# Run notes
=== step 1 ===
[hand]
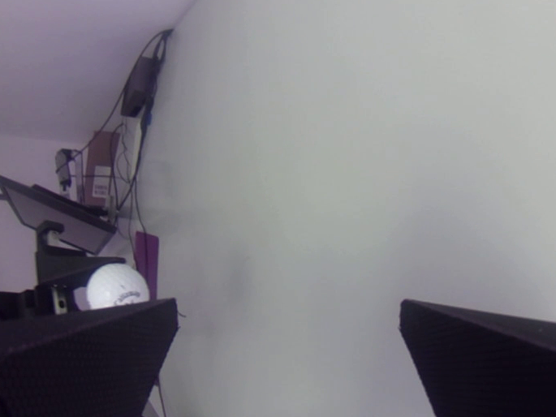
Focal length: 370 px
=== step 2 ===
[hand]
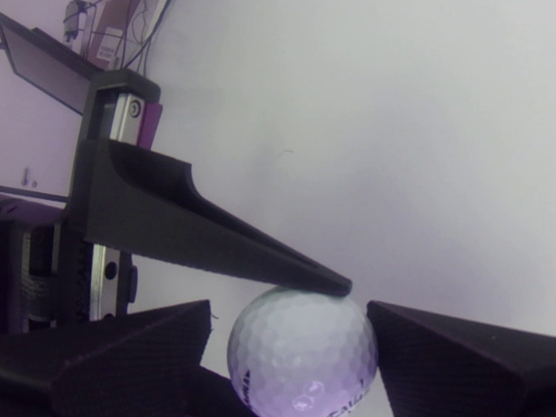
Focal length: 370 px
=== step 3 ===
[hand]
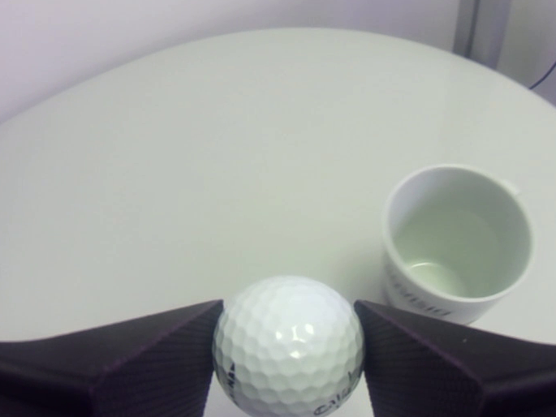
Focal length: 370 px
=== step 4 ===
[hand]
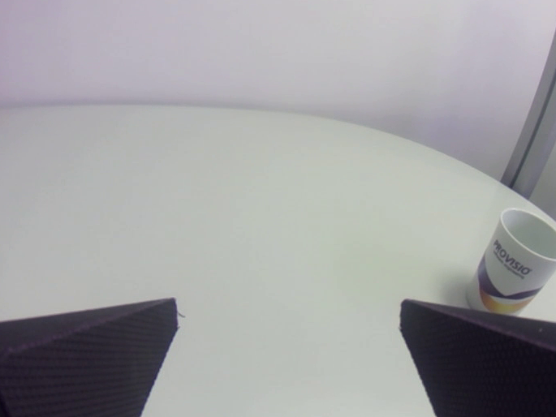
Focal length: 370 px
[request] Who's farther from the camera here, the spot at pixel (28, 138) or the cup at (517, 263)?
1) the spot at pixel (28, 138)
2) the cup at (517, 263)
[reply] 1
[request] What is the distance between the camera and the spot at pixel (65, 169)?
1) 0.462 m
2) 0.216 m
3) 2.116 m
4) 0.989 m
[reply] 1
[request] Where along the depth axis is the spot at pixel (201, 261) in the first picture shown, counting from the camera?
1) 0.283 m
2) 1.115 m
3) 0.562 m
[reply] 3
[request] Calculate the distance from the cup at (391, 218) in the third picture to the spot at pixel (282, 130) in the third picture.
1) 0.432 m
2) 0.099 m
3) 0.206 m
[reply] 3
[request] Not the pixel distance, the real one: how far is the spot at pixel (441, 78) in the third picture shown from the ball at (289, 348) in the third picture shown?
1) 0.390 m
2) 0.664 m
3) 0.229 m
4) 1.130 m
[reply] 1
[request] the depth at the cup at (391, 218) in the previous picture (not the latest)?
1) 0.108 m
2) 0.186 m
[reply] 2
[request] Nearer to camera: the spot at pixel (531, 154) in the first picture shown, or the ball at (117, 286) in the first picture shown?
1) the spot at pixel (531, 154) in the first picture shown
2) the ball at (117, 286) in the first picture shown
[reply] 1
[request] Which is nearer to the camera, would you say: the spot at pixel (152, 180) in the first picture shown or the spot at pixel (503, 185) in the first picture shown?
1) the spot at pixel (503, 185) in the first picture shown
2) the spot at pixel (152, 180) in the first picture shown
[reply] 1
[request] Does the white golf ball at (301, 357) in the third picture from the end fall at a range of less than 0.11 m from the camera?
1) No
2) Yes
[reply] 2
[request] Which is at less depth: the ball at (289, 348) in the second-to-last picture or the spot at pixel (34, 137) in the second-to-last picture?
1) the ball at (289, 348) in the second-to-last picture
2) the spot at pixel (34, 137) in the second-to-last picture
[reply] 1
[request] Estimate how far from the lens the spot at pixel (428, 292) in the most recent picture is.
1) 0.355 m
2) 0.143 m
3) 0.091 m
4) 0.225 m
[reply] 1
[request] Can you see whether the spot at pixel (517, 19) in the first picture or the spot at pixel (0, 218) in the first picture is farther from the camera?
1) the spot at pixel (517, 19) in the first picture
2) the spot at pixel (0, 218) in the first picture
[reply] 2
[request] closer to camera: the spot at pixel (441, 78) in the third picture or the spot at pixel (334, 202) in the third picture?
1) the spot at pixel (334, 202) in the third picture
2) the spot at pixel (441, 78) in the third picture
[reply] 1
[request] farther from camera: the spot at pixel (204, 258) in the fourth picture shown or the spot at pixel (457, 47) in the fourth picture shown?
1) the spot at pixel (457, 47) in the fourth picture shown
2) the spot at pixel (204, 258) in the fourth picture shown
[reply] 1
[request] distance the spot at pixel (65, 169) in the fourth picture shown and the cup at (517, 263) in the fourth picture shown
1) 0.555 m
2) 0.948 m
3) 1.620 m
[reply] 1
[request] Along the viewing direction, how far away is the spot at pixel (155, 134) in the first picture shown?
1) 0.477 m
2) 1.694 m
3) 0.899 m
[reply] 3
